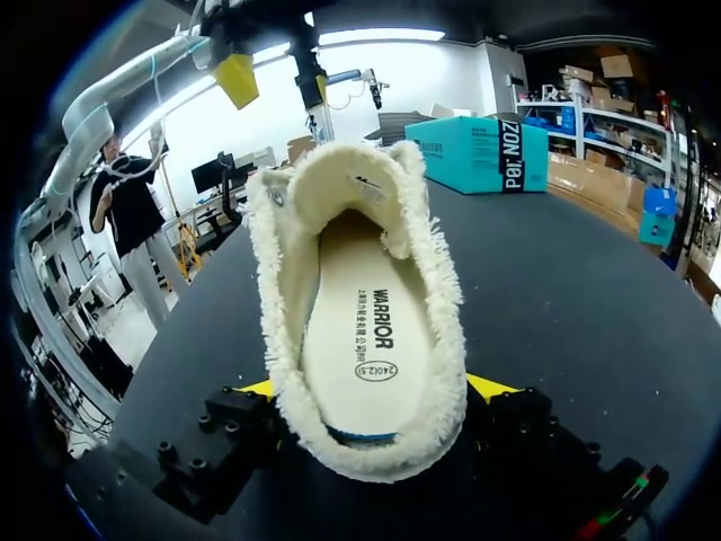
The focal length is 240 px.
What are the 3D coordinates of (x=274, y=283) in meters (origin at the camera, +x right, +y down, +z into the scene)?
(-0.040, -0.002, 0.087)

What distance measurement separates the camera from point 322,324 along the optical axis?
0.109 metres

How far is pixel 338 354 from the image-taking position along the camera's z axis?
95 millimetres

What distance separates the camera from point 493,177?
361mm

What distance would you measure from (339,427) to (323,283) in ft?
0.269

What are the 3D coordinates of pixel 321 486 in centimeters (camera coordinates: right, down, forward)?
(-2.2, 8.1, 7.0)

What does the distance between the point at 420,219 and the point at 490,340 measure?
8.8cm

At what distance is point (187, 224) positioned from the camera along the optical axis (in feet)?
7.235

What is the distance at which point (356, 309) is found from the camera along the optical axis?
118 mm

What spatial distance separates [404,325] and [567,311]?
0.132 metres

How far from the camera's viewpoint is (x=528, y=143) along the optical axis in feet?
1.062

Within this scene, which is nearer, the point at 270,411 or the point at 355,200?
the point at 270,411

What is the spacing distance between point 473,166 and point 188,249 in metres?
3.195

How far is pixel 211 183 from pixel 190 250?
0.933m

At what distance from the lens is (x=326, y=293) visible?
12.5 centimetres

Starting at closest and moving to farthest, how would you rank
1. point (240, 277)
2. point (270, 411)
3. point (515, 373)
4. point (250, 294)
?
point (270, 411), point (515, 373), point (250, 294), point (240, 277)

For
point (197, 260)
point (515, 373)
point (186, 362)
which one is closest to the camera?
point (515, 373)

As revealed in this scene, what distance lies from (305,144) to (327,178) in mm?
1689

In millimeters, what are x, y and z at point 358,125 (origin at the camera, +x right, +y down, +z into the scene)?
(-218, -2096, 2550)

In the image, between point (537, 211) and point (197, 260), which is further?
point (197, 260)

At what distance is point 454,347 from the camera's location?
0.072 m

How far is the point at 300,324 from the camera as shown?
4.03 inches

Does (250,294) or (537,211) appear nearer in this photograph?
(250,294)
